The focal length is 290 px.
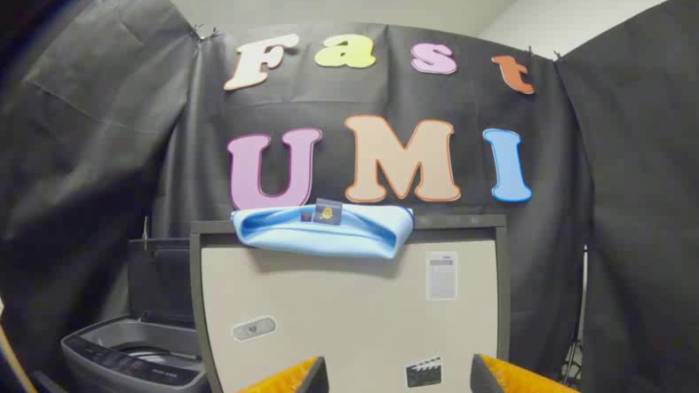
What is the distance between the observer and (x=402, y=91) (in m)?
0.735

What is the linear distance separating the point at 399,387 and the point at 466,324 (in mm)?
101

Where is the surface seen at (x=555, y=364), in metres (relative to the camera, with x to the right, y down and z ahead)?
(0.623, 0.582, 0.586)

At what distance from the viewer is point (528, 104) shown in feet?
2.535

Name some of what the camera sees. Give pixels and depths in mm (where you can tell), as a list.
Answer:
- light blue folded garment (322, 230): 245 mm
- tall beige cabinet (353, 327): 239 mm
- grey top-loading washing machine (131, 358)

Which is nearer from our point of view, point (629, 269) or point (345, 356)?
point (345, 356)

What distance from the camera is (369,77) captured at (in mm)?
750

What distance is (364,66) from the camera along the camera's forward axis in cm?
76.6

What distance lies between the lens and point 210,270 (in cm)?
25.1

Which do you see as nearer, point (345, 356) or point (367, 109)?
point (345, 356)

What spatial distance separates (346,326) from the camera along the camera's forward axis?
24.0 cm

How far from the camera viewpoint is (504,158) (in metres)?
0.696

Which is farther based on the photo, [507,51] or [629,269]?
[507,51]

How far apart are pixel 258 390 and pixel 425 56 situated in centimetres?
95.5

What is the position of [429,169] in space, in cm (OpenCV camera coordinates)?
(18.2, -7.4, 65.9)

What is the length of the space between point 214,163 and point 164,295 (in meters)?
0.403

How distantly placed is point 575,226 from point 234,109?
104.4 cm

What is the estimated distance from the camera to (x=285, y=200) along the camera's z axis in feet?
2.123
